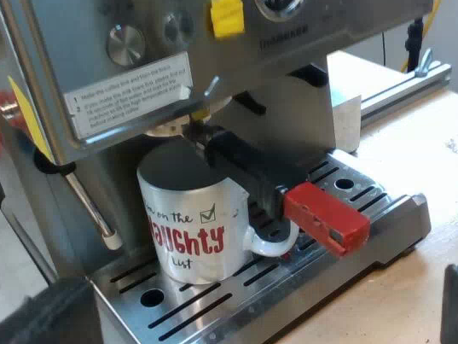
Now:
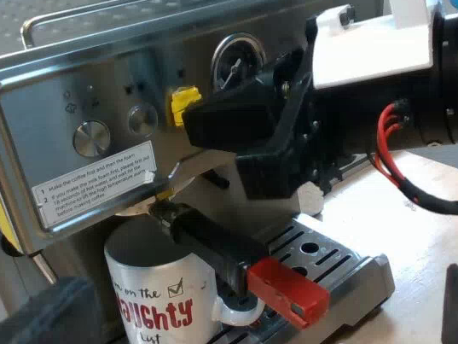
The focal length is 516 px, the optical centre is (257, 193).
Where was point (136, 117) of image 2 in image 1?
[173, 24]
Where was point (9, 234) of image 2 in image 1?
[42, 144]
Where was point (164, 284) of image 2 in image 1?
[196, 210]
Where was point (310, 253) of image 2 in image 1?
[345, 189]
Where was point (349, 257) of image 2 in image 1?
[385, 195]
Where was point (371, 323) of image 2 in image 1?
[403, 263]
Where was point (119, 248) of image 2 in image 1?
[152, 171]
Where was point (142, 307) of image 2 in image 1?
[174, 231]
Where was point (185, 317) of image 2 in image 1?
[216, 243]
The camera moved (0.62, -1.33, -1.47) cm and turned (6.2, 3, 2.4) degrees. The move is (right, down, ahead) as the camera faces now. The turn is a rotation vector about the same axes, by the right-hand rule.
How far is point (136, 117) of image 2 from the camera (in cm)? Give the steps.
Same point in image 1: (173, 24)
Lens distortion: small
Without the rotation = (173, 24) rotated by (-6.2, -3, -2.4) degrees = (142, 87)
Shift in y = 87 - 117 = -30 px
Pixels from centre = 87 - 193 = -106 px
Depth = (focal length * move down - pixels from centre * move ahead) / shift = (516 * (-1.33) - (-106) * (-1.47)) / (-30) = (-686.28 - 155.82) / (-30) = -842.1 / (-30) = 28.1 cm
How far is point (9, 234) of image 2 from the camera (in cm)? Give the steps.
Same point in image 1: (42, 144)
Lens distortion: small
Without the rotation = (42, 144) rotated by (-6.2, -3, -2.4) degrees = (10, 209)
Shift in y = 209 - 234 = -25 px
Pixels from centre = 209 - 193 = 16 px
Depth = (focal length * move down - pixels from centre * move ahead) / shift = (516 * (-1.33) - 16 * (-1.47)) / (-25) = (-686.28 - (-23.52)) / (-25) = -662.76 / (-25) = 26.5 cm
